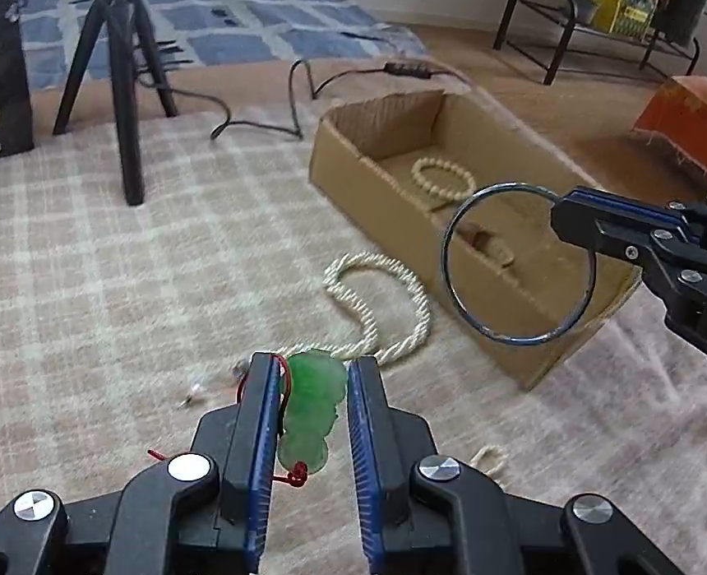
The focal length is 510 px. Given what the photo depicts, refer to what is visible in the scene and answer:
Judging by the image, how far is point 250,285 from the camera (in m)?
0.327

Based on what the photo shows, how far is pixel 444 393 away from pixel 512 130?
0.860ft

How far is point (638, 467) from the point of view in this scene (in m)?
0.291

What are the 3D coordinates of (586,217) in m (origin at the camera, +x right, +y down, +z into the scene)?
(0.090, -0.025, 0.179)

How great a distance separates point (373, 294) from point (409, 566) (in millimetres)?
278

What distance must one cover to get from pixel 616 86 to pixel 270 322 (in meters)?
2.341

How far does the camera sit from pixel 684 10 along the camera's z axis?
1790 mm

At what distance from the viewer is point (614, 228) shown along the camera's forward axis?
0.558 feet

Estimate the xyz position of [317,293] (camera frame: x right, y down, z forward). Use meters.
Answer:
(-0.024, 0.004, 0.337)

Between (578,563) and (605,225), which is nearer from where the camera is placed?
(578,563)

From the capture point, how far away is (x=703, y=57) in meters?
2.264

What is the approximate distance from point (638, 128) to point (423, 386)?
65.68 inches

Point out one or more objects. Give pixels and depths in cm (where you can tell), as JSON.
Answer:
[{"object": "bangle", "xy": [522, 261]}, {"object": "cardboard box", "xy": [543, 356], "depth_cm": 29.3}, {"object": "green jade pendant", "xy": [311, 410], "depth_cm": 12.2}]

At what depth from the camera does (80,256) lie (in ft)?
1.008

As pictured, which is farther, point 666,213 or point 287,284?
point 287,284

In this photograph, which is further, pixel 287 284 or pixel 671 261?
pixel 287 284

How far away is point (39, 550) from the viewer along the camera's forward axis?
5.5cm

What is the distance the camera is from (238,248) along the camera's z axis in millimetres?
347
